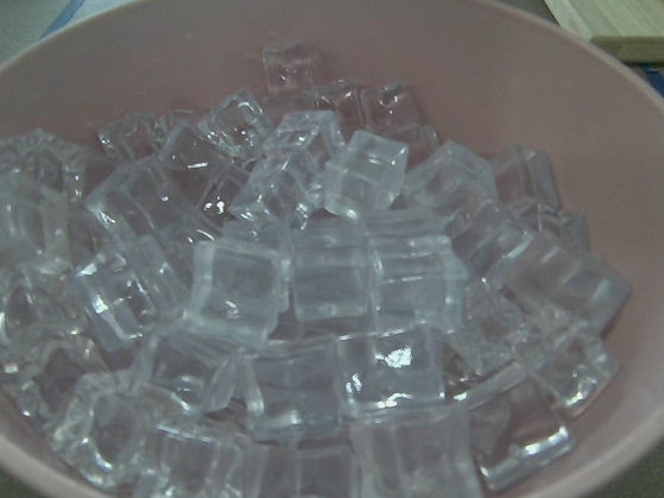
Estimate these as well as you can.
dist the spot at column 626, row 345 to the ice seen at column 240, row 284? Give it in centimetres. 10.5cm
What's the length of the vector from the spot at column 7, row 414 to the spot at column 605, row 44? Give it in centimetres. 38.1cm
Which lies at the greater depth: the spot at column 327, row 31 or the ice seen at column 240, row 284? the spot at column 327, row 31
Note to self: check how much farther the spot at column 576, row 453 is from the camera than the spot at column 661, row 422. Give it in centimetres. 2.4cm
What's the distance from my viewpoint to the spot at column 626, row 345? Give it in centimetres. 14.7cm
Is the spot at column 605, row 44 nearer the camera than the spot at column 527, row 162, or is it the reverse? the spot at column 527, row 162
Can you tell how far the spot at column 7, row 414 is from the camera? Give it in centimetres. 11.6cm
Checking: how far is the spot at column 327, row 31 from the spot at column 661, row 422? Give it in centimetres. 18.0cm
